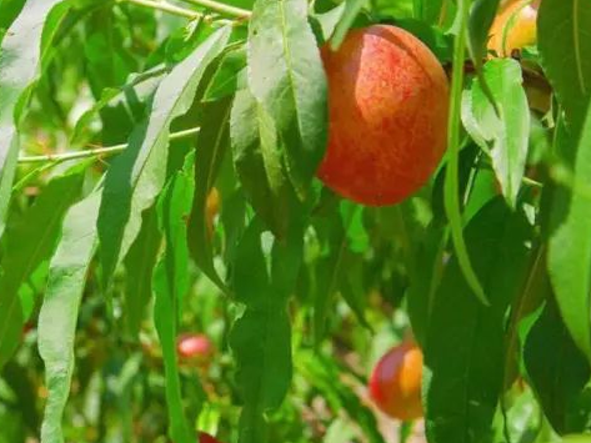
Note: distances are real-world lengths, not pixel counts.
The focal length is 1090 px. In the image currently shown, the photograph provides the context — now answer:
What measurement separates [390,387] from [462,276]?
614mm

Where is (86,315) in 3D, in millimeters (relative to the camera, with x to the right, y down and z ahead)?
(-325, 145, 1699)

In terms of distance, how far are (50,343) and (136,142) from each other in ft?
0.38

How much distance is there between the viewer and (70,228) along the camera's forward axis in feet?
2.04

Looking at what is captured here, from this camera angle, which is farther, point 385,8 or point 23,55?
point 385,8

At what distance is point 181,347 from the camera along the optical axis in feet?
4.84

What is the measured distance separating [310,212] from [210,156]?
0.25ft

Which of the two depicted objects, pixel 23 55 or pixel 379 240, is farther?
pixel 379 240

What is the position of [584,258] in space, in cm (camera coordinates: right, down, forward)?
(11, 1, 44)

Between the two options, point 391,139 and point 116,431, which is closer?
point 391,139

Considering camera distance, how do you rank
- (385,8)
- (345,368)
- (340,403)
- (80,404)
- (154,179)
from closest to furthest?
(154,179), (385,8), (340,403), (345,368), (80,404)

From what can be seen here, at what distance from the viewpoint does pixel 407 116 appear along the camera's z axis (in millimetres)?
572

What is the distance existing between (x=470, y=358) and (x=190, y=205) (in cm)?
20

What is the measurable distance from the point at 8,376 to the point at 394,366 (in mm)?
677

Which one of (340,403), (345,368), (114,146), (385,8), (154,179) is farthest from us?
(345,368)

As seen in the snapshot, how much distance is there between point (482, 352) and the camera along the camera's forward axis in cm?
65

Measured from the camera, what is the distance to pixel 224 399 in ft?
5.23

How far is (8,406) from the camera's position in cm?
164

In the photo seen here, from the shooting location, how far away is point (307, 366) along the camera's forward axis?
1321 millimetres

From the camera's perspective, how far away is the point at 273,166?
556 millimetres

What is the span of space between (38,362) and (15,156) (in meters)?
1.26

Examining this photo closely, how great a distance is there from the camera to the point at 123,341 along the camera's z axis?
5.11 ft

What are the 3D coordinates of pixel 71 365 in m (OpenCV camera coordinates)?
(-0.12, 0.08, 0.58)
